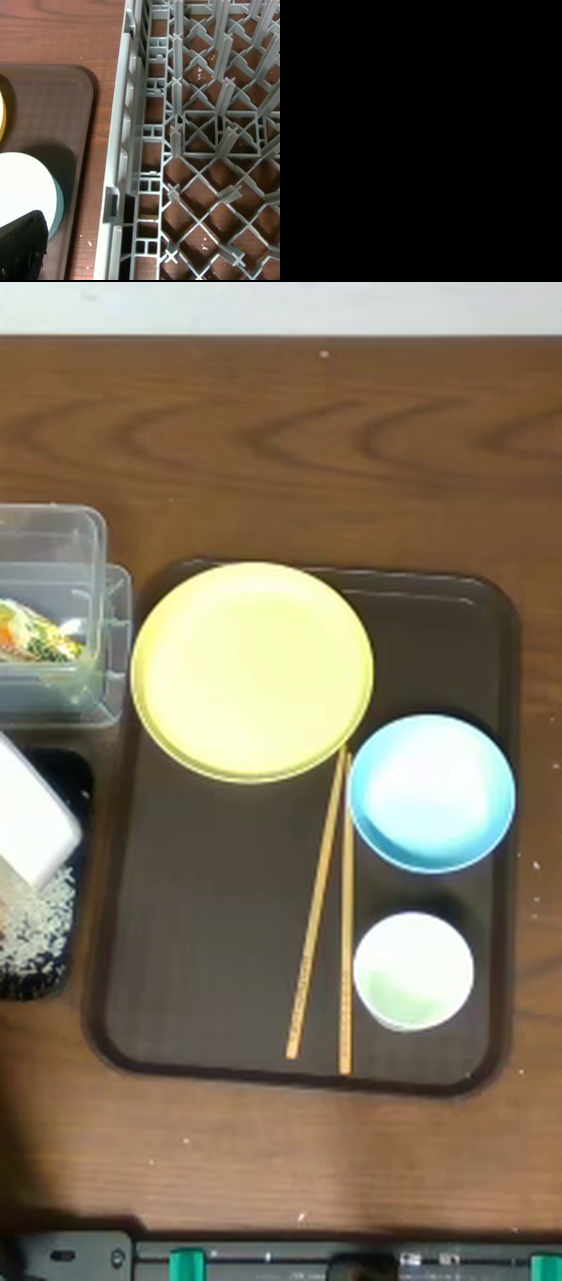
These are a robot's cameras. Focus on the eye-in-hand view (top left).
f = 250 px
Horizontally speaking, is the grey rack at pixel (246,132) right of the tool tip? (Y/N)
Y
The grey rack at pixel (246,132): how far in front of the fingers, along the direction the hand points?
About 0.203 meters, forward only.
